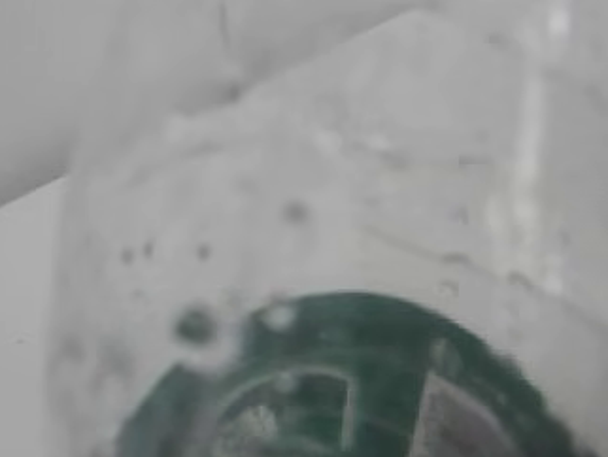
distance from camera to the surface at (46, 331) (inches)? 13.2 in.
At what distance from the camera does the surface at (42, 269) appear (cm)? 37.9 cm.
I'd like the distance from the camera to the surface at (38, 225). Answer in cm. 41.2 cm.
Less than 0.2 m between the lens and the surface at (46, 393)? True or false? False.
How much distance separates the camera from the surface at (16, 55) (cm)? 43.1 cm.
